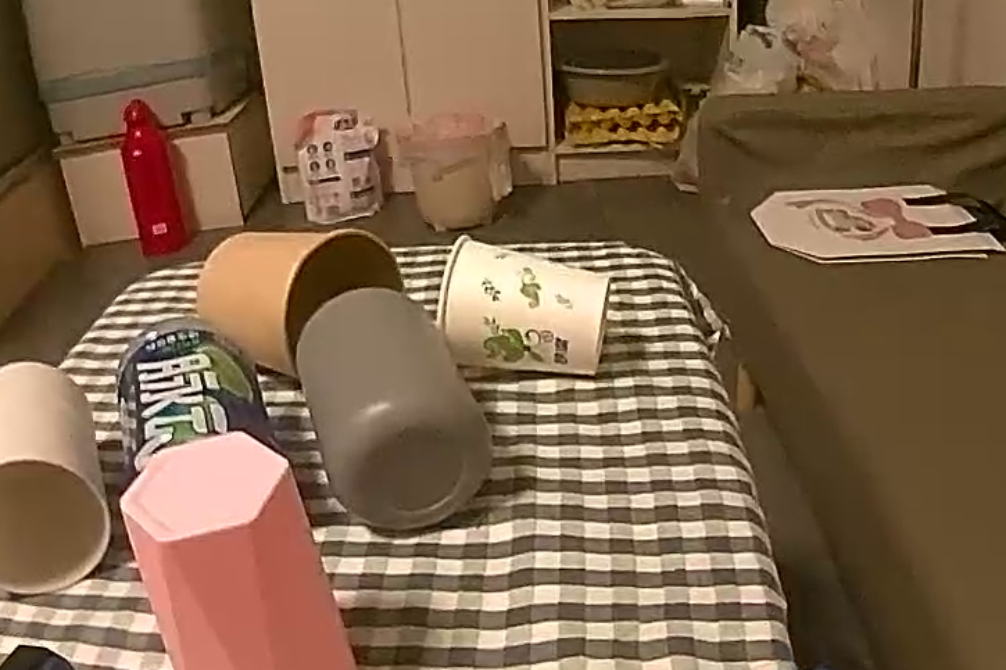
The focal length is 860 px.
[request] Would choosing the pink hexagonal cup @ (x=236, y=583) be an error if the request was for whichever of the pink hexagonal cup @ (x=236, y=583) and the white cup @ (x=28, y=520) is further left in the image?
[reply] Yes.
[request] If you packed items into a bag while scanning the picture left to right, would the pink hexagonal cup @ (x=236, y=583) go in after the white cup @ (x=28, y=520)?
[reply] Yes.
